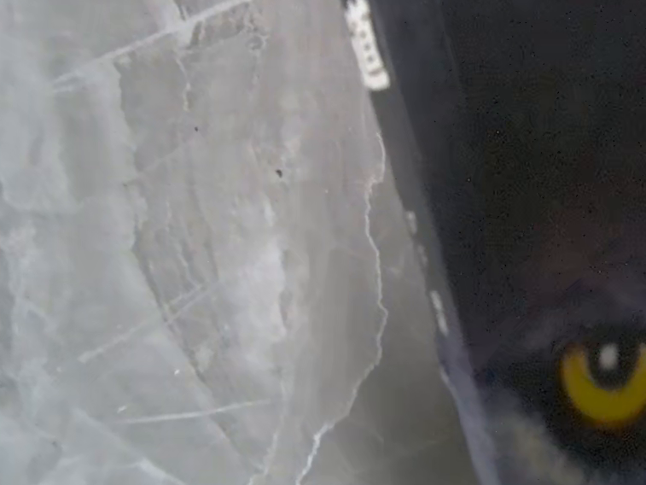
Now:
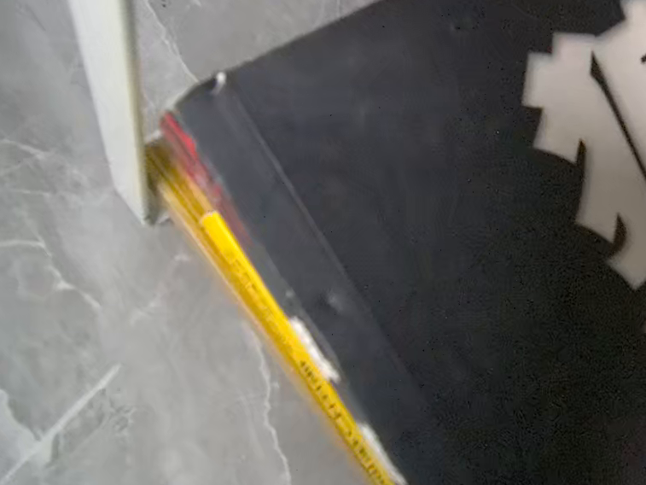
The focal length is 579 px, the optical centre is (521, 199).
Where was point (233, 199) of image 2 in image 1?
moved
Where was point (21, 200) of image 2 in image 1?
out of view
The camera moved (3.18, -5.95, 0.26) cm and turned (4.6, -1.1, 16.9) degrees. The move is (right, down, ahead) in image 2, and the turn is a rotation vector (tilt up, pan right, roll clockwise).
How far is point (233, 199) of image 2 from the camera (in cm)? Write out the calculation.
Same point in image 1: it moved, so can't triangulate
Depth by eye ≈ 7.3 cm
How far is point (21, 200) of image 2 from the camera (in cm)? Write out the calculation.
Same point in image 1: out of view, so can't triangulate
Depth by eye ≈ 14.8 cm
